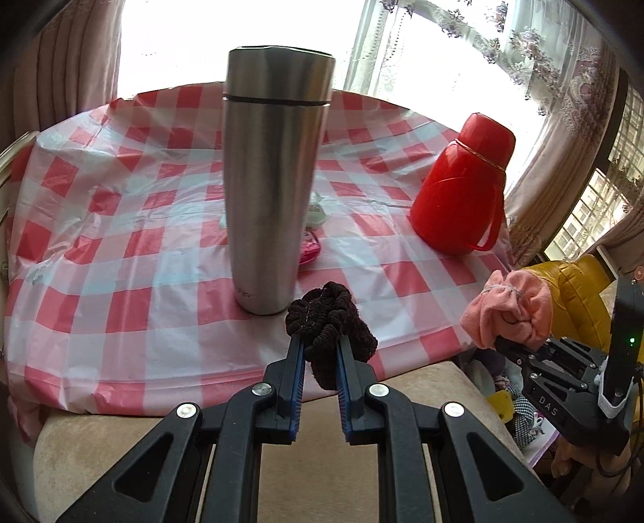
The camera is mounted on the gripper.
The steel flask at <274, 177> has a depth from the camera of 0.13m.
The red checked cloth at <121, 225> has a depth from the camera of 0.29m.
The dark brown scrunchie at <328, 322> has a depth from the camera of 0.12m.
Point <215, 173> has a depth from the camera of 0.42m.
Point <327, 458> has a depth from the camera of 0.16m.
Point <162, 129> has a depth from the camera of 0.40m.
